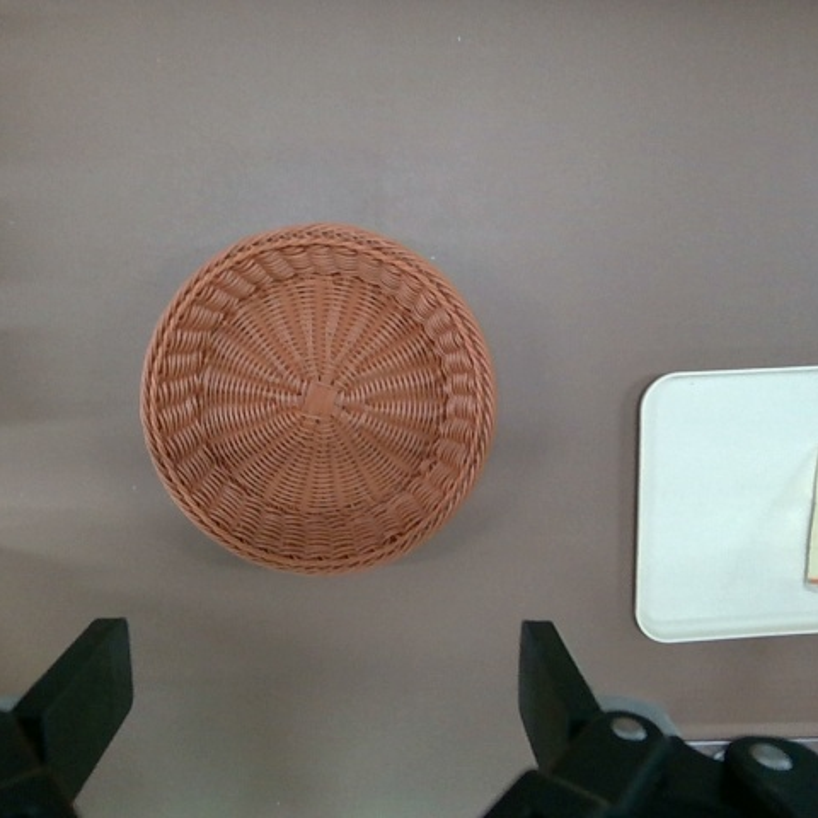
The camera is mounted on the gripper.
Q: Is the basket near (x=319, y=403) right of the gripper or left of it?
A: left
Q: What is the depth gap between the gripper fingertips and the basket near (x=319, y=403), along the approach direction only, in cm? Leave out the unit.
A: 42.8
